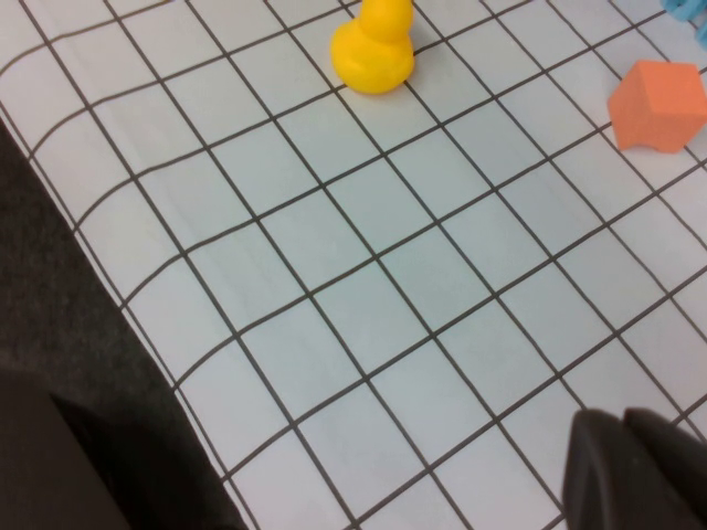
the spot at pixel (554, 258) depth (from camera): 0.344 metres.
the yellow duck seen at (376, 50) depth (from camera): 0.356 metres.
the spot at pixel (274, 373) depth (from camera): 0.300 metres.
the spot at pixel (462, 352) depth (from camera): 0.316 metres.
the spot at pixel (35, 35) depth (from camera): 0.358 metres.
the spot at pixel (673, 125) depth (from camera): 0.360 metres.
